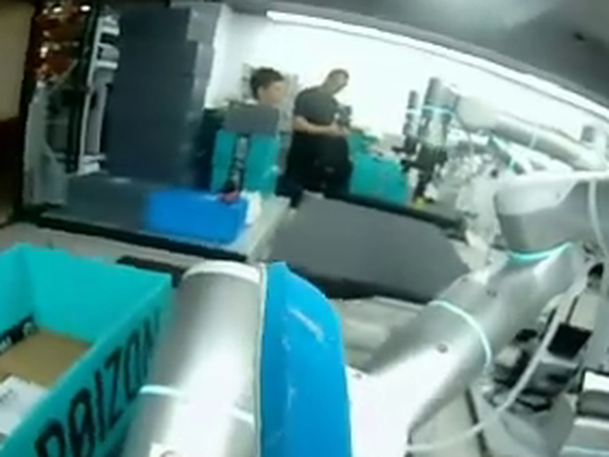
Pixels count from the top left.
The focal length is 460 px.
How far is point (358, 222) from the shoebox at pixel (7, 393)? Give it in m.
Answer:
1.79
Tell me how far into the scene the shoebox at pixel (7, 393) sits, measured from the camera. Give it in m.
Answer:
0.52
Which of point (358, 222) or point (324, 11) is the shorter distance from the camera?
Answer:
point (358, 222)
point (321, 29) further from lens than point (258, 219)
Answer:
yes
What's the z-distance of point (63, 37) from the camera? Give it in m.
Answer:
3.35
